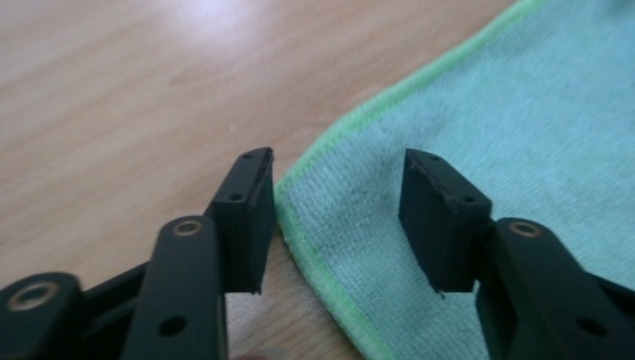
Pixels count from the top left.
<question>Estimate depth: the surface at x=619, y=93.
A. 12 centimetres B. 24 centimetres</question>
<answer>A.</answer>
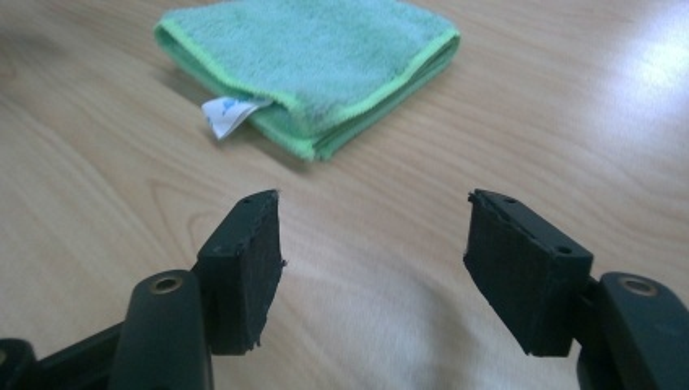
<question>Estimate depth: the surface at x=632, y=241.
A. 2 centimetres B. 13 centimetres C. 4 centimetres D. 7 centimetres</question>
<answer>B.</answer>
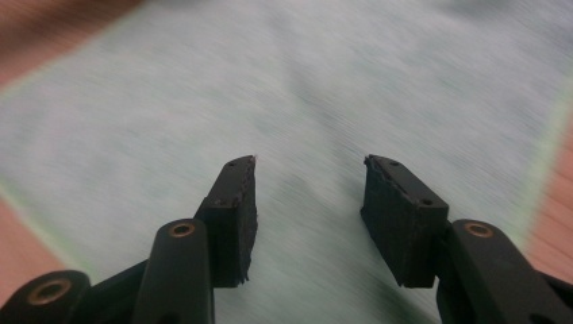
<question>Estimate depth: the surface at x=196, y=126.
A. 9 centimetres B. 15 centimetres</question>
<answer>B.</answer>
